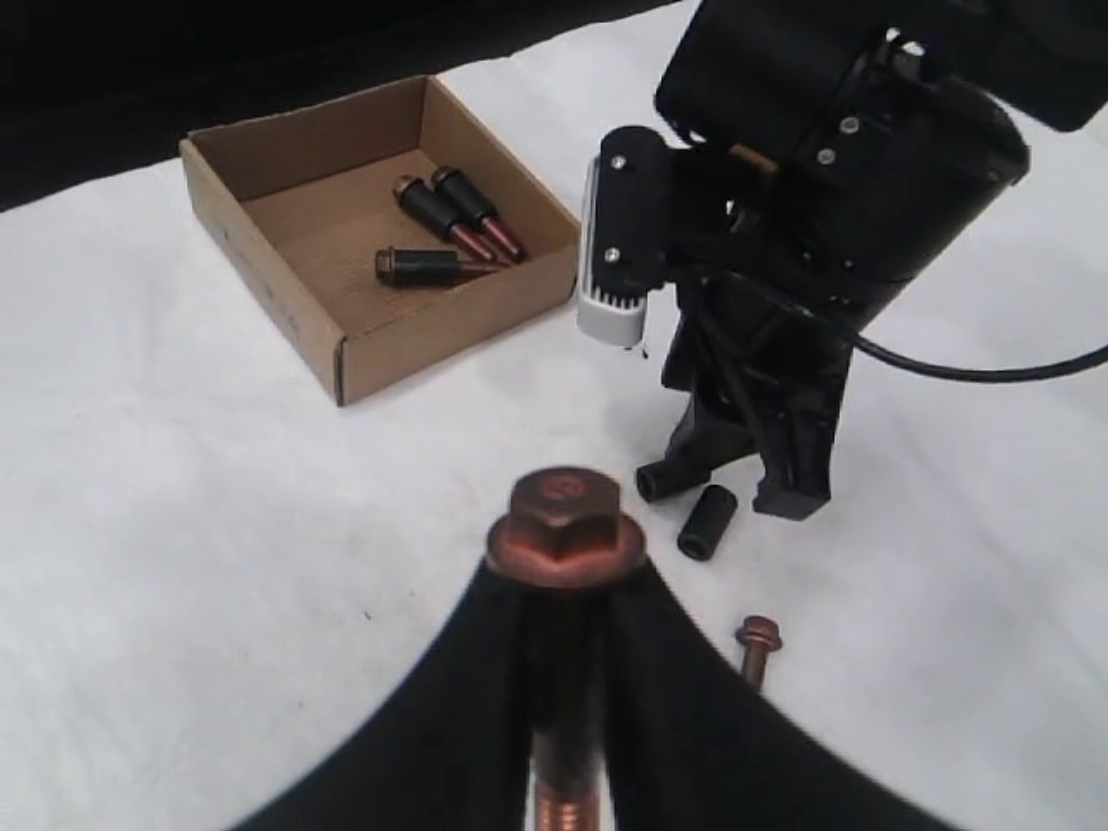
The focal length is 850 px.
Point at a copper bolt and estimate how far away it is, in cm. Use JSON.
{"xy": [759, 636], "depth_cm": 37.8}
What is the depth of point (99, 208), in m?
0.467
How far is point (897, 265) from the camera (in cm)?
27.0
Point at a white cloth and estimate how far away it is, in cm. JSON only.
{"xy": [220, 584], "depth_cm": 35.4}
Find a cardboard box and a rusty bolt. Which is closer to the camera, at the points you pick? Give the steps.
Cardboard box: at (289, 189), depth ≈ 50.2 cm
Rusty bolt: at (563, 535), depth ≈ 10.1 cm
Compare the depths: 10.1 < 50.2
Answer: rusty bolt
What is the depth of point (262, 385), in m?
0.416
